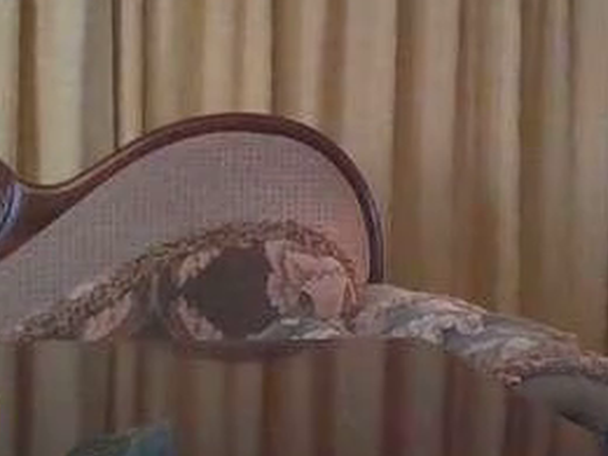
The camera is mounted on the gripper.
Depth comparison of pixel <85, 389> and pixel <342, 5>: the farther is pixel <342, 5>.
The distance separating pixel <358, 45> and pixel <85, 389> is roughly 2.06 m.
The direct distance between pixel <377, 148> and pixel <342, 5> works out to 0.41 m.
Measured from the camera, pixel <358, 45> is 2.52 m away.
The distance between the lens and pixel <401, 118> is 2.55 m.
